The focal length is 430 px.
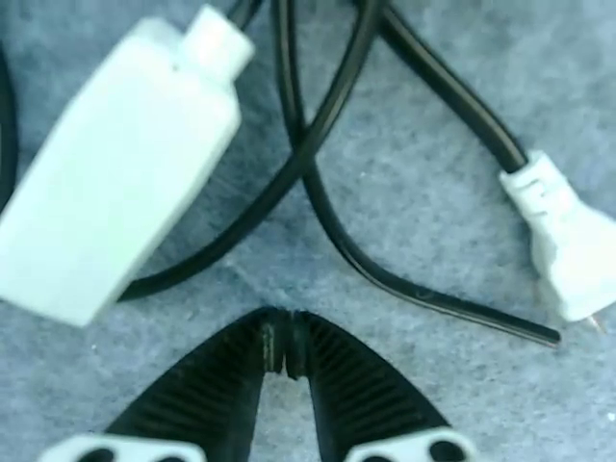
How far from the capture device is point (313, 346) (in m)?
0.108

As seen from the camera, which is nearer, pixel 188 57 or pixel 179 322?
pixel 188 57

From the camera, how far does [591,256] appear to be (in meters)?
0.108

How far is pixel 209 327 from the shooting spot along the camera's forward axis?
0.436 ft

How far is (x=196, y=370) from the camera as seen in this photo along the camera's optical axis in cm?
9.7

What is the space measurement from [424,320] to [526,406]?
0.152 feet

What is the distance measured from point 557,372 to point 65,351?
15.3 cm

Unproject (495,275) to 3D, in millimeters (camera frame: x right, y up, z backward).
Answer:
(48, -12, -123)

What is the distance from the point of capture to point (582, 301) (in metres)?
0.114

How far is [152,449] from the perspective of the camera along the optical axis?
3.00 inches

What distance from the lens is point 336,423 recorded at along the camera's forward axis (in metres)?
0.088

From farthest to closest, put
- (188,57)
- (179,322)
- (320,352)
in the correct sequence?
(179,322), (320,352), (188,57)

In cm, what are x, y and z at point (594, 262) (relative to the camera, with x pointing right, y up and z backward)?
(6.7, -0.8, -10.9)

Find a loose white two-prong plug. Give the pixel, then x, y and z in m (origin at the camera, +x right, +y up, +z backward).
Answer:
[569,244], at (0.060, -0.003, -0.108)

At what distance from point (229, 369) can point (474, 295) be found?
7.1 cm

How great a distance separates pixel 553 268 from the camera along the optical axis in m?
0.111

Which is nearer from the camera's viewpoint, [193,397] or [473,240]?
[193,397]

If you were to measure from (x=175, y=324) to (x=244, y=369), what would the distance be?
0.140 ft

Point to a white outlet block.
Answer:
(115,172)
